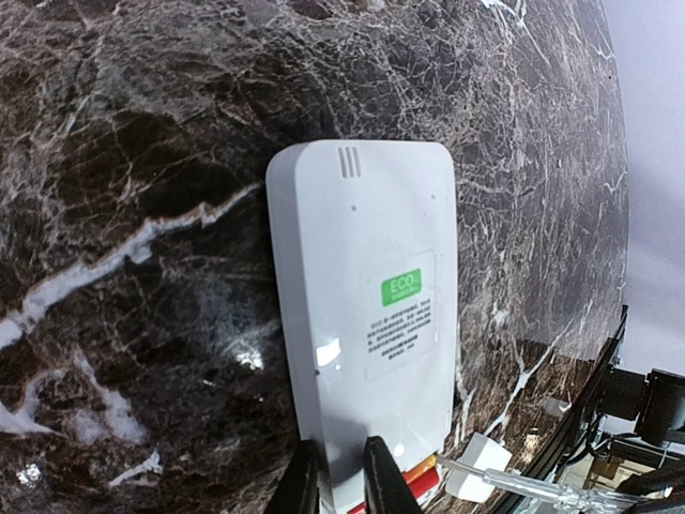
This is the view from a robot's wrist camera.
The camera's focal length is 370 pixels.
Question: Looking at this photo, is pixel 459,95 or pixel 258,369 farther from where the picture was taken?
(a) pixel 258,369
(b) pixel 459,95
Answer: (b) pixel 459,95

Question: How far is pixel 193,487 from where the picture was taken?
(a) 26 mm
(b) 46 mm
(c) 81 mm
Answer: (c) 81 mm

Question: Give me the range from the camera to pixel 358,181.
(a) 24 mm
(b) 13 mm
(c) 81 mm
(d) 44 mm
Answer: (c) 81 mm

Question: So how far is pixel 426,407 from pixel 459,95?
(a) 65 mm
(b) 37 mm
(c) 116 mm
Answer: (c) 116 mm

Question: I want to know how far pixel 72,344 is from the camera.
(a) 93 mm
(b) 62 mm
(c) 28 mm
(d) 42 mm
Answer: (b) 62 mm

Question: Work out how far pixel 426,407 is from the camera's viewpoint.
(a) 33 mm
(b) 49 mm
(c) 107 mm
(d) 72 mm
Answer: (c) 107 mm

